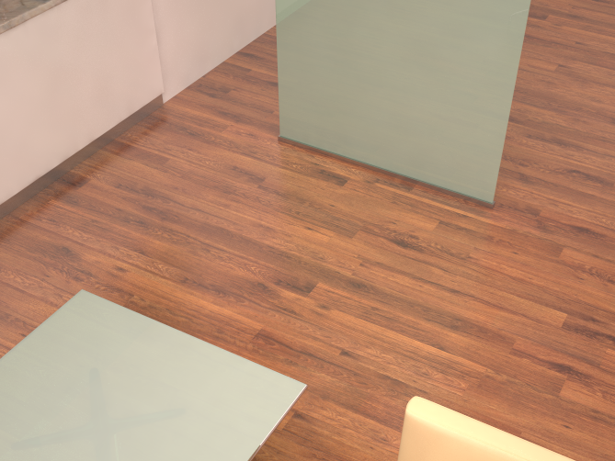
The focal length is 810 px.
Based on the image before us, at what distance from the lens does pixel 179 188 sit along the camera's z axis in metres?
4.44

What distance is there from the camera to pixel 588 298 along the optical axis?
12.3 feet

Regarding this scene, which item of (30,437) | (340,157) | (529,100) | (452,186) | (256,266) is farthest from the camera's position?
(529,100)

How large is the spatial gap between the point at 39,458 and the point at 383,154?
268cm

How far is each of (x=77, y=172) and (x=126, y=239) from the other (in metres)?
0.69

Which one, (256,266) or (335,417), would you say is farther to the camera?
(256,266)

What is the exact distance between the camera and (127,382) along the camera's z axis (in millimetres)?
2601

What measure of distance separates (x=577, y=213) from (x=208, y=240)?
193 cm

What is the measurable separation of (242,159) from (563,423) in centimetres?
237

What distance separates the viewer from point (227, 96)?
5.23 meters

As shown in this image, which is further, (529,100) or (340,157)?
(529,100)

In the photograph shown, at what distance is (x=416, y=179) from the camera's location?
4.47m

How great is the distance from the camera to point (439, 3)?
152 inches

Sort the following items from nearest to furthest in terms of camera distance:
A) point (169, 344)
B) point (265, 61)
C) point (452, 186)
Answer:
1. point (169, 344)
2. point (452, 186)
3. point (265, 61)

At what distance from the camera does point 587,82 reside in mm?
5410

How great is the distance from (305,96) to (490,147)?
3.52ft

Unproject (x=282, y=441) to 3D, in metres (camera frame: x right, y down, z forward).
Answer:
(-0.10, 0.82, 3.09)

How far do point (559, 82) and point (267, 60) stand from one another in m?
1.93

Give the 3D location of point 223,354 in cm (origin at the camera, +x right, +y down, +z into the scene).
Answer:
(-28, 42, 270)

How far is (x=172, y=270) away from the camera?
391 cm

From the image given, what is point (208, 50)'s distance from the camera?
5417mm

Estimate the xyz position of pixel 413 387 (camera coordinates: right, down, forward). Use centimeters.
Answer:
(44, 65, 331)

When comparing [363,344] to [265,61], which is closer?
[363,344]
